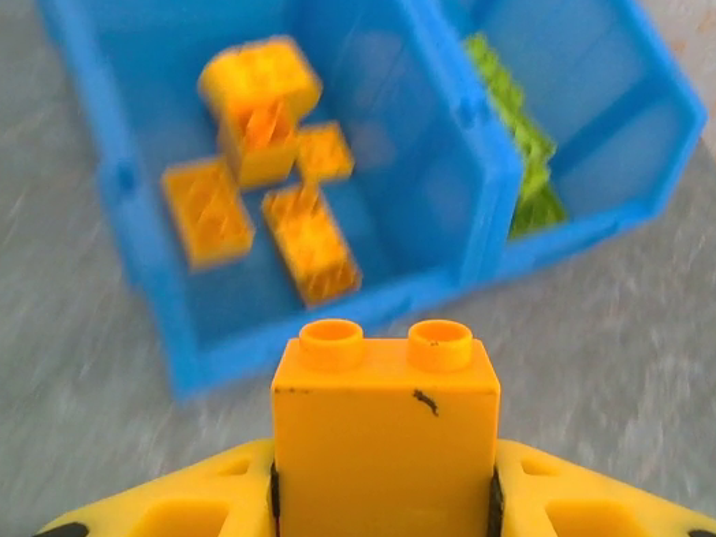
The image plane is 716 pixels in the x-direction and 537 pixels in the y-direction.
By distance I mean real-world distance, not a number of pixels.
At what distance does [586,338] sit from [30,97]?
1.192 feet

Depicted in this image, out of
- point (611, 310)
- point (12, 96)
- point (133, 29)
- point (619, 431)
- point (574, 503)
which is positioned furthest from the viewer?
point (611, 310)

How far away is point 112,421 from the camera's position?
0.254 metres

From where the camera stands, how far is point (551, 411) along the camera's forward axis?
0.326m

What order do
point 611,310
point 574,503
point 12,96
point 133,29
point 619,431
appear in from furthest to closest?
point 611,310, point 619,431, point 133,29, point 12,96, point 574,503

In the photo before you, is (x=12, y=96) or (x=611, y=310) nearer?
(x=12, y=96)

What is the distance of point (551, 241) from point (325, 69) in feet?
0.563

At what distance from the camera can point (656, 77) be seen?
0.306 meters

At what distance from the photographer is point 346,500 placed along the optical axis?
78mm

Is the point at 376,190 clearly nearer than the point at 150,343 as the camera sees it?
No

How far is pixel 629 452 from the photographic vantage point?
1.090 feet

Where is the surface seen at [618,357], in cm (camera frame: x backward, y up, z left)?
(-35.6, -6.0, -17.6)

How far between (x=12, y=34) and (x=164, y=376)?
0.693ft

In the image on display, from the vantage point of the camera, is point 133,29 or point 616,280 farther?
point 616,280

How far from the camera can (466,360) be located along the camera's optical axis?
7.9 centimetres

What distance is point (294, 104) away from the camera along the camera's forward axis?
1.024 feet

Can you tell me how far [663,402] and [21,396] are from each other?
0.376 metres

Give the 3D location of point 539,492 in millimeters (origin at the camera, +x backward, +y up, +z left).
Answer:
(-70, -30, -24)

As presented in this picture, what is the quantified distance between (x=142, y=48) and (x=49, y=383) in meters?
0.197

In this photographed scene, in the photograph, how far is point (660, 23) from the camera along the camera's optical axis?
0.536m

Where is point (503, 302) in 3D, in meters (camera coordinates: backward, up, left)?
(-0.342, -0.022, -0.094)

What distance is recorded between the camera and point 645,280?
0.387m

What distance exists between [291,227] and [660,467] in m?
0.278
